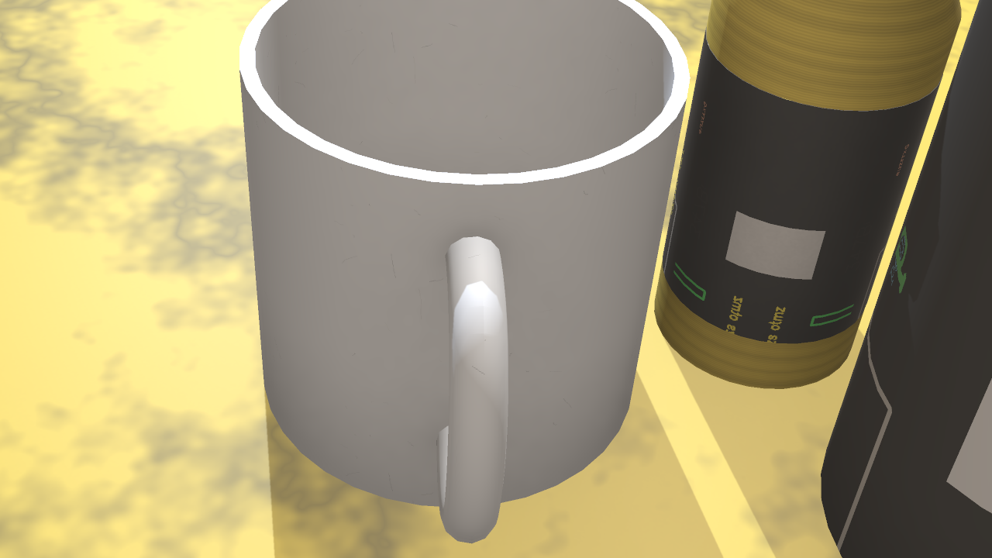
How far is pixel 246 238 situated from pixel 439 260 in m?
0.123

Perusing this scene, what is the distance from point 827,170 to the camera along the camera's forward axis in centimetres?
26.3

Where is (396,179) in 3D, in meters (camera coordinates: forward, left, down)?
(0.217, 0.017, -0.017)

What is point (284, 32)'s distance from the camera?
0.865ft

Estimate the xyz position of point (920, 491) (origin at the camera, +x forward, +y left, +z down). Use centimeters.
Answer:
(23.0, -7.7, 3.9)

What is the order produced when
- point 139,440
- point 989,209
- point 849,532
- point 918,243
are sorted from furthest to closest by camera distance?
1. point 139,440
2. point 849,532
3. point 918,243
4. point 989,209

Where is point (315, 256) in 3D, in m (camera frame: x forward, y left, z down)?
(0.237, 0.034, -0.004)

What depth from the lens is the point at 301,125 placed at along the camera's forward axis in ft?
0.931

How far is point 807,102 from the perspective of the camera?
254 millimetres

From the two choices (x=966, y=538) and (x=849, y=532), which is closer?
(x=966, y=538)

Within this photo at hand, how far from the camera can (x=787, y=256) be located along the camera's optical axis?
278mm

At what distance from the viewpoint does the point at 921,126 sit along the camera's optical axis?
10.51 inches

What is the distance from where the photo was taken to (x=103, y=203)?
0.343 m

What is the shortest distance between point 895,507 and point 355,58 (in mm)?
150

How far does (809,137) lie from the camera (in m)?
0.258

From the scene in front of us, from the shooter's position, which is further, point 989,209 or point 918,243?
point 918,243

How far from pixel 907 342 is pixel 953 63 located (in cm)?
23.6

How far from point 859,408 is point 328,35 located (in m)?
0.137

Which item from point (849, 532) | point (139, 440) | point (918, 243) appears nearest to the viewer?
point (918, 243)

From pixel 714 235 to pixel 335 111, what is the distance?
0.091m

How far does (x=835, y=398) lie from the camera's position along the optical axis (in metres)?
0.303

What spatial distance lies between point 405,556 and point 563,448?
4.0cm

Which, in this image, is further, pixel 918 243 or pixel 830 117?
pixel 830 117
